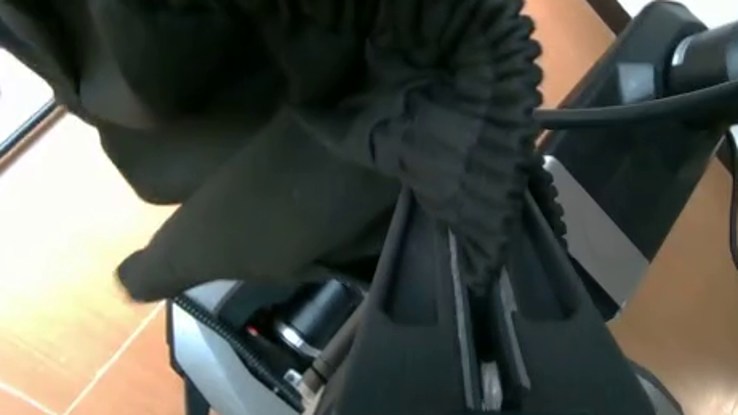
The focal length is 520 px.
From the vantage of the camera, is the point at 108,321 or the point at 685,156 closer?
the point at 685,156

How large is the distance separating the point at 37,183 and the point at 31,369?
0.357 metres

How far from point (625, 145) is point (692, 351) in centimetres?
138.1

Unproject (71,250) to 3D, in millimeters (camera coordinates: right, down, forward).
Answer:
(-587, 84, 1098)

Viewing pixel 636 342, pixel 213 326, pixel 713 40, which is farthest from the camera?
pixel 636 342

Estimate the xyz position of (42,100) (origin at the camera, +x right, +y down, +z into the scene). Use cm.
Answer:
(-63.6, -21.2, 107.8)

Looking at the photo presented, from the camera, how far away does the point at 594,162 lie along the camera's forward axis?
16.58 inches

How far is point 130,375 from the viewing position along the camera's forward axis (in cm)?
112.0

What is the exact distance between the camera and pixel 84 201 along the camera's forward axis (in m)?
1.107

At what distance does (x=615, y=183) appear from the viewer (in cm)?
42.7

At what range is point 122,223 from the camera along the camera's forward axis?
1.128 meters

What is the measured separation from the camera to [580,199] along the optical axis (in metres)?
0.416

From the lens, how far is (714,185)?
1.543 m

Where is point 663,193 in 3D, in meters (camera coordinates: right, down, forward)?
(0.265, -0.013, 0.445)

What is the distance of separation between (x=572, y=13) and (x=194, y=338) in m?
1.326

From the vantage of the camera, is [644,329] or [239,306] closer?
[239,306]

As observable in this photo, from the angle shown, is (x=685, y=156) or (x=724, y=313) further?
(x=724, y=313)

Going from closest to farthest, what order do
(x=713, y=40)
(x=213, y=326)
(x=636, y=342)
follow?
1. (x=713, y=40)
2. (x=213, y=326)
3. (x=636, y=342)

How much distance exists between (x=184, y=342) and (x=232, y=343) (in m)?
0.075

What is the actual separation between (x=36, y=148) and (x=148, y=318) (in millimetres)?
400

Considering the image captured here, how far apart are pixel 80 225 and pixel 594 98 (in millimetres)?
1030

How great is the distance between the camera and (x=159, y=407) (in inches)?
44.51

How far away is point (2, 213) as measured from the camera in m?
1.064
